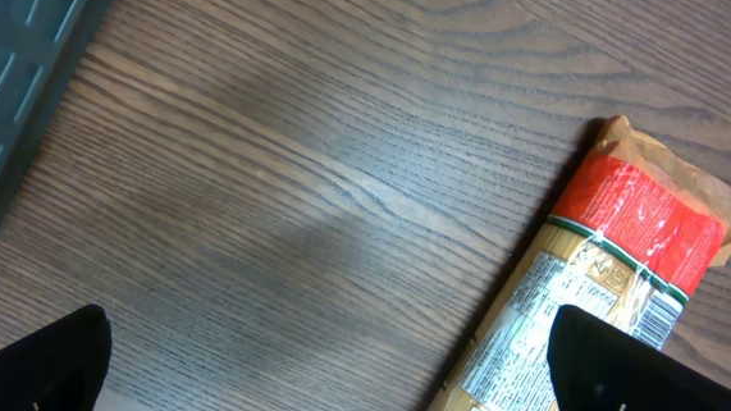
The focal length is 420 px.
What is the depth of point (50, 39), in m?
0.16
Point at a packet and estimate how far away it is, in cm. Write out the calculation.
Pixel: (633, 237)
Edges: (522, 259), (660, 347)
Apparent size = √((660 − 522)² + (347 − 259)²) = 164 px
Physical size ≈ 7.9 cm
Depth = focal length × physical size ÷ apparent size = 420 × 7.9 ÷ 164 = 20.2 cm
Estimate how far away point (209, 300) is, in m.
0.22
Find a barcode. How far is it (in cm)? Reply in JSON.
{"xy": [661, 313], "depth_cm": 20.7}
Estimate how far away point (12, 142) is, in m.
0.17
